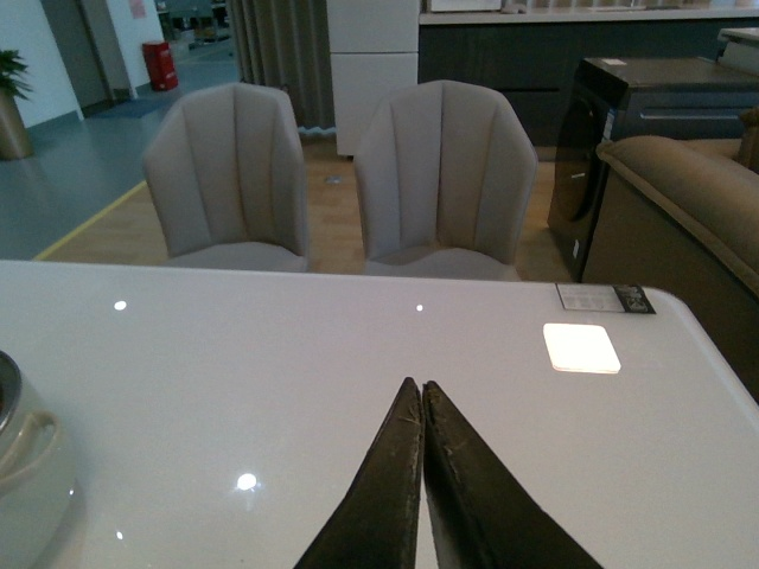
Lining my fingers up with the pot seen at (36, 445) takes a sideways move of 28.7 centimeters left.
